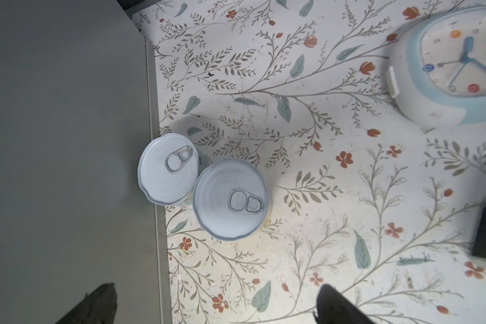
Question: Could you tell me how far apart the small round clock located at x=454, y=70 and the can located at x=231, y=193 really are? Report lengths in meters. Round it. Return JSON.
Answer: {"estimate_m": 0.23}

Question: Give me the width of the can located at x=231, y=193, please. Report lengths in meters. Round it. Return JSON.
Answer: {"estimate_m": 0.07}

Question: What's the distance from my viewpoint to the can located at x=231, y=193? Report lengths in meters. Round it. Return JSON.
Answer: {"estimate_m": 0.20}

